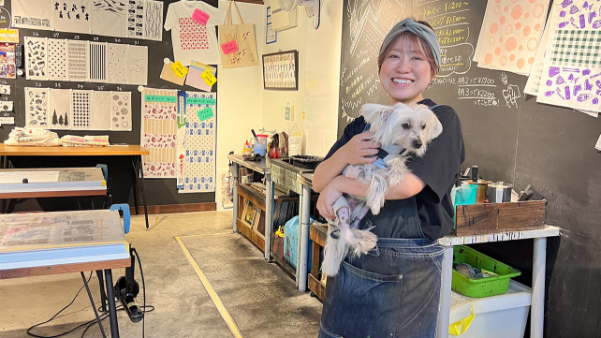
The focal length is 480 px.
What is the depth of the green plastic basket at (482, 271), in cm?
243.9
